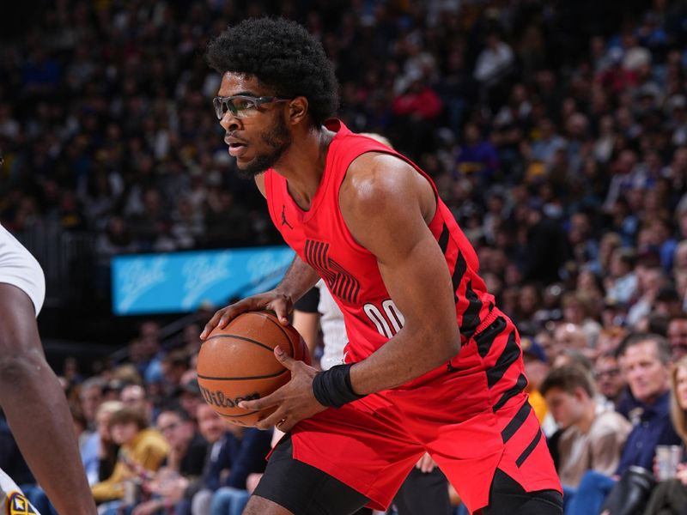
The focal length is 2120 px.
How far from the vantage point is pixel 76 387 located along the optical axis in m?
20.4

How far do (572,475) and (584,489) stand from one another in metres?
0.89

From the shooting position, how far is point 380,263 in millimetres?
5969

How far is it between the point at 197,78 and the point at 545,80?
8404 mm

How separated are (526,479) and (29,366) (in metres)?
2.40

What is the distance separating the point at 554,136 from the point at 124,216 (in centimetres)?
725

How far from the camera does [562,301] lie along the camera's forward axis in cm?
1869

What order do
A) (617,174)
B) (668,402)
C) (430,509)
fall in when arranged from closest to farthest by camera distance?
(430,509) → (668,402) → (617,174)

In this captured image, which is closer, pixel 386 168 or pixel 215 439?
pixel 386 168

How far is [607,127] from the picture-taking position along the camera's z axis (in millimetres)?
23482

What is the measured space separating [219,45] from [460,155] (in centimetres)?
2037

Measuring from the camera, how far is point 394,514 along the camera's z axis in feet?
32.4

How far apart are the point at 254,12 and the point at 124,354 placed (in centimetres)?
824

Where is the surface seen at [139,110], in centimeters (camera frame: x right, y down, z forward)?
(-325, -235, 3382)

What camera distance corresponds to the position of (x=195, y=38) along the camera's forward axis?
34828mm

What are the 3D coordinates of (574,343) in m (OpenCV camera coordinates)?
(1.62, 0.60, 14.85)

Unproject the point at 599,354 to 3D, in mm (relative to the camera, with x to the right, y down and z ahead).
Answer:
(1780, 677, 14737)

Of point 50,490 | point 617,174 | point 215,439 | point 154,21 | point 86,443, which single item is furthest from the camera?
point 154,21

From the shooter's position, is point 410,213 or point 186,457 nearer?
point 410,213

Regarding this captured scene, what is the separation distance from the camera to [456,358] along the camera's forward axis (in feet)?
21.1

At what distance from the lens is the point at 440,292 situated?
5852 mm

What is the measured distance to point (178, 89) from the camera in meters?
34.1

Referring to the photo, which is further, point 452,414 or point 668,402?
point 668,402
